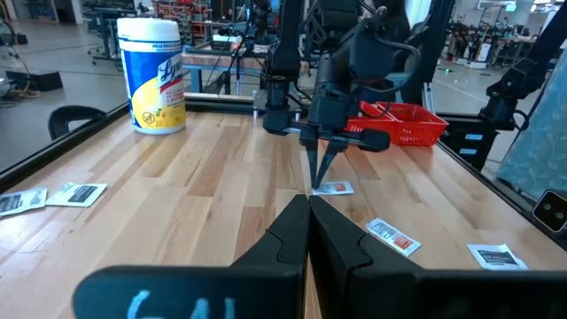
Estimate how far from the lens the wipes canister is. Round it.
53 cm
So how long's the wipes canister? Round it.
21 cm
